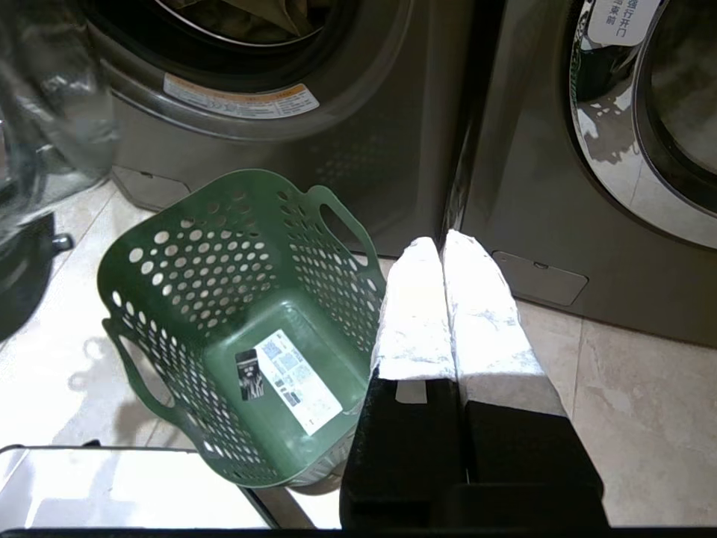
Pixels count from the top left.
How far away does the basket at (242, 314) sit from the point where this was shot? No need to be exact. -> Roughly 0.91 meters
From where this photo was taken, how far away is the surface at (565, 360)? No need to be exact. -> Roughly 0.86 meters
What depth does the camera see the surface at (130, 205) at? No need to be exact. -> Roughly 1.09 meters
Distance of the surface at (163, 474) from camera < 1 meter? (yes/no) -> Yes
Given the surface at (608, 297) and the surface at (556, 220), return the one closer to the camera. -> The surface at (556, 220)
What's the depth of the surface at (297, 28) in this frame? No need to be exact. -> Roughly 0.77 meters
